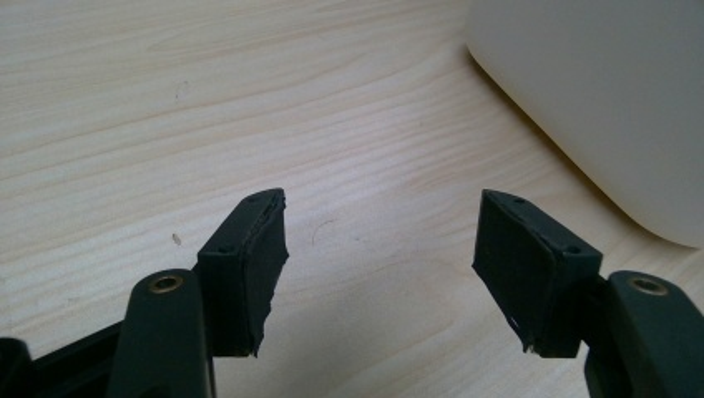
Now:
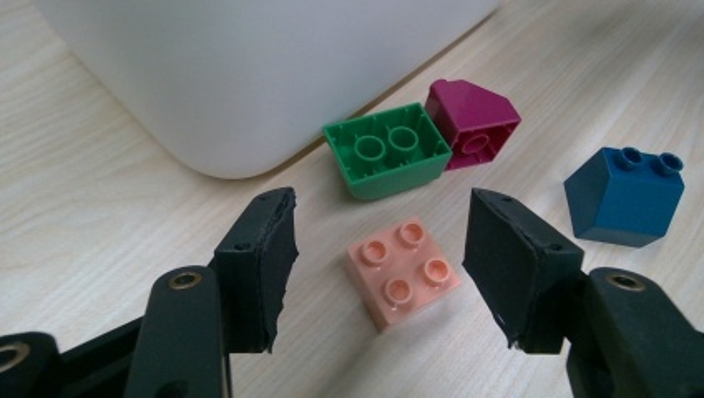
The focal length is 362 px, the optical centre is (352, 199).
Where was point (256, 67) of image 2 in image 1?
out of view
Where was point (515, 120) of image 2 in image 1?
out of view
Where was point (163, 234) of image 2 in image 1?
hidden
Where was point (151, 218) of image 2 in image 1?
hidden
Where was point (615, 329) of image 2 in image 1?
on the gripper
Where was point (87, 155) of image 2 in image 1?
[501, 173]
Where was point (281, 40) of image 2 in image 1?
out of view
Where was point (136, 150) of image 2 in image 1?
[547, 181]
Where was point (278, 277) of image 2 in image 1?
on the gripper
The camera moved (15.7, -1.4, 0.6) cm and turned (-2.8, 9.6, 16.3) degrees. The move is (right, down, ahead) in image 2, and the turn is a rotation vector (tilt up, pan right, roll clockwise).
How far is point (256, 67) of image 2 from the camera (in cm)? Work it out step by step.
Same point in image 1: out of view, so can't triangulate
Estimated depth ≈ 10.9 cm
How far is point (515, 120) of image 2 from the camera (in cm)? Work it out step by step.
Same point in image 1: out of view, so can't triangulate
Estimated depth ≈ 15.6 cm
